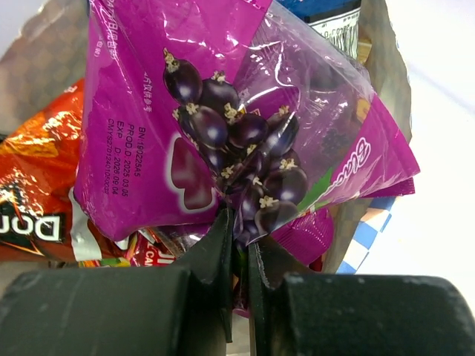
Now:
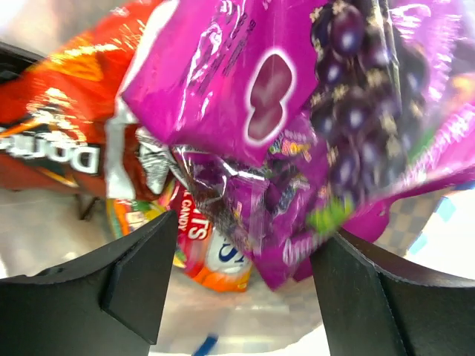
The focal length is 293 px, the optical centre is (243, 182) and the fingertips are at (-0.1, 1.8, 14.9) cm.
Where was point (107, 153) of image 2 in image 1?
[72, 219]
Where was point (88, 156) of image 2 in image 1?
[51, 225]
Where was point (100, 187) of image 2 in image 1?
[68, 251]
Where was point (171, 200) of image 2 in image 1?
[135, 253]
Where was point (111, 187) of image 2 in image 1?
[78, 250]
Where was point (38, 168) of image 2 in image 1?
[5, 242]
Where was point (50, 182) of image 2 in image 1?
[19, 254]
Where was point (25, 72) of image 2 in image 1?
out of view
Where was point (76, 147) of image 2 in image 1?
[37, 218]
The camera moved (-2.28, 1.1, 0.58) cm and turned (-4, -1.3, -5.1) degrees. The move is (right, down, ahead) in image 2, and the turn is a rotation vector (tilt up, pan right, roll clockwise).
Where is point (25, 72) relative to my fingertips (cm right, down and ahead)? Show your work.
In image 1: out of view, so can't triangulate
Estimated depth ≈ 14.6 cm
Right of the camera ≈ -11.0 cm
Down from the camera ≈ -5.6 cm
Offset = (right, down, depth) − fingertips = (-11.0, -5.6, 14.6) − (-0.1, 1.8, 14.9) = (-10.9, -7.4, -0.3) cm
Would closing now pinch that exact spot? no
